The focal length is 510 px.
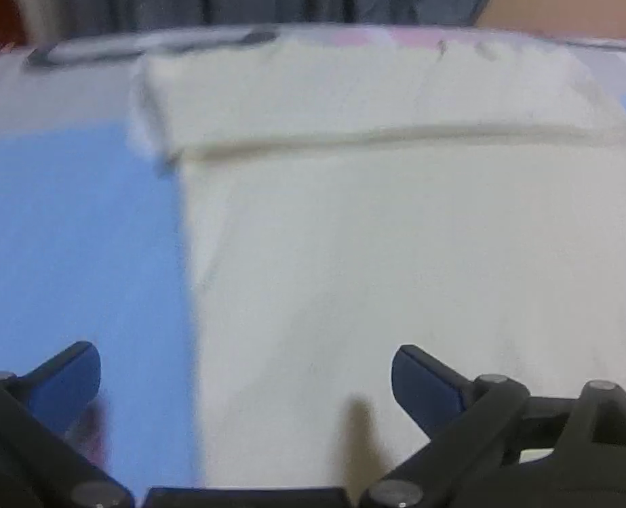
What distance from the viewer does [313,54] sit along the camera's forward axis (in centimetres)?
41.6

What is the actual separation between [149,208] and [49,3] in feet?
4.00

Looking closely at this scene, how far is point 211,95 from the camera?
13.66 inches

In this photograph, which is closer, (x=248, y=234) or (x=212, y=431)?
(x=212, y=431)

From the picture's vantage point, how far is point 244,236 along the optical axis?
0.24 meters

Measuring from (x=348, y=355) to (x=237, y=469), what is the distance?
6.2 centimetres

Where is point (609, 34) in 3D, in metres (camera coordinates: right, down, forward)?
(1.106, -0.770, 1.478)

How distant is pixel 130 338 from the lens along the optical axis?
19.2cm

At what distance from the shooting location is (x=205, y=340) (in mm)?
191

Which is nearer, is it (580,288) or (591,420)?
(591,420)

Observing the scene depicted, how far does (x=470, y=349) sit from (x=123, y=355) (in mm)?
139

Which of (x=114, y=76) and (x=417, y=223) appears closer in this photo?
(x=417, y=223)

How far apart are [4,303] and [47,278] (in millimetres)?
24

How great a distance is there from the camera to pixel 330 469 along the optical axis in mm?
155

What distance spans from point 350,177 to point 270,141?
56mm

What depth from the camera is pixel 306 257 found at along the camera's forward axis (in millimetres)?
230

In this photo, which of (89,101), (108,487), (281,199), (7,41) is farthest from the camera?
(7,41)

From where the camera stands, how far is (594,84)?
41.4cm

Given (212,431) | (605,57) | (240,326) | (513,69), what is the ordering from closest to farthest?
1. (212,431)
2. (240,326)
3. (513,69)
4. (605,57)

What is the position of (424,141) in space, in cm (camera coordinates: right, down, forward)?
(7.3, -7.1, 31.5)

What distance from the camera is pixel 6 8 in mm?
1041

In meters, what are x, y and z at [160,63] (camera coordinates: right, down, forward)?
(-0.128, -0.163, 0.395)

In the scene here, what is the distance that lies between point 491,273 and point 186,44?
35.4 centimetres
